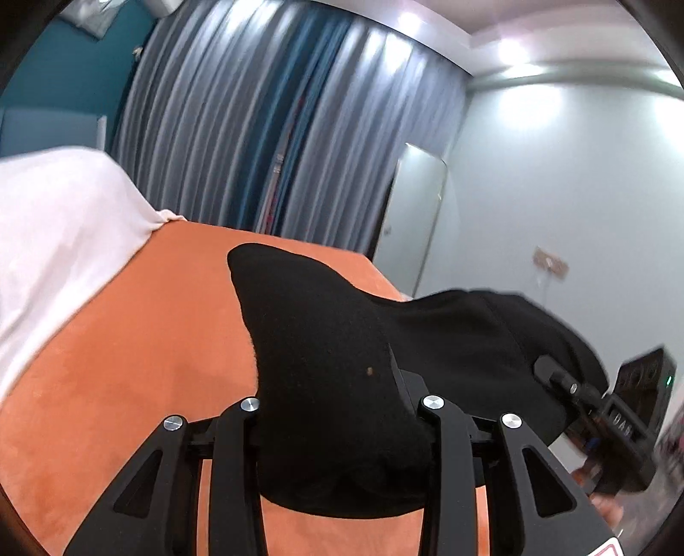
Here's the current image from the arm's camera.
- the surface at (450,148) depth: 219.6 centimetres
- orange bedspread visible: Yes
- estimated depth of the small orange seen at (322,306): Small orange not found
